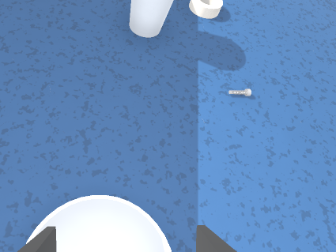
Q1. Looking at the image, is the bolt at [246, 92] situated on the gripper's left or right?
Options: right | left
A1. right

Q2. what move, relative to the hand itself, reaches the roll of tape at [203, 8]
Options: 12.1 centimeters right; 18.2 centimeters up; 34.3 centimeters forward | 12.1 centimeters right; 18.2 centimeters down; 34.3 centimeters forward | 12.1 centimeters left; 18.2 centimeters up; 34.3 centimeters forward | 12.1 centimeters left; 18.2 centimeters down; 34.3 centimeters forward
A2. 12.1 centimeters right; 18.2 centimeters up; 34.3 centimeters forward

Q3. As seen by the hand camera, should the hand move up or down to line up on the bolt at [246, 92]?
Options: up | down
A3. up

